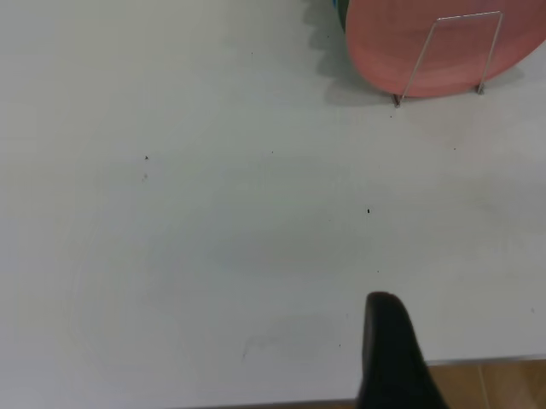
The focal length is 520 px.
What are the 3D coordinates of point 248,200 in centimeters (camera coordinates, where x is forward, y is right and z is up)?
(47.9, -2.8, 0.9)

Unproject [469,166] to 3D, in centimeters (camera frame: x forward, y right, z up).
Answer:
(48.4, 17.5, 4.1)

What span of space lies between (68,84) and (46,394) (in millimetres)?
308

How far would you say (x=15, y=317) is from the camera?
439mm

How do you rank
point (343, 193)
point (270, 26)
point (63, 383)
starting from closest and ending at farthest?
point (63, 383) < point (343, 193) < point (270, 26)

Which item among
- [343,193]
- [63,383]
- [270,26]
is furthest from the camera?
[270,26]

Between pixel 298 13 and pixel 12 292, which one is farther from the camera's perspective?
pixel 298 13

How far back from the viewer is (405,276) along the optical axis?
441 mm

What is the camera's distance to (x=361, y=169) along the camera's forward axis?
0.489 meters

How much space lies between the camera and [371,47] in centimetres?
45.9

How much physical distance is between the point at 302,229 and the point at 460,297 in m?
0.143

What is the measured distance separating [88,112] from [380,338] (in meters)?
0.492

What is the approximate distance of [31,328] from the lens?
1.427 ft

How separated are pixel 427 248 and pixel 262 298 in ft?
0.487

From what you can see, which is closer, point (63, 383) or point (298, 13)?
point (63, 383)

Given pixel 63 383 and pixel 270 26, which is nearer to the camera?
pixel 63 383

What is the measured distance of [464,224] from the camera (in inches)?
18.08

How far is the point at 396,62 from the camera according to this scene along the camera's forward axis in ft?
1.561

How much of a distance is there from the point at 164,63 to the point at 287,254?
253 mm

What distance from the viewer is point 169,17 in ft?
1.913

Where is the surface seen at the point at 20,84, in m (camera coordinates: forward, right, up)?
(0.548, -0.268, 0.131)

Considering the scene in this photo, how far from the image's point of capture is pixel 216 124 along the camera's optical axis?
518mm

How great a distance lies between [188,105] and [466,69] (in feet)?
0.890
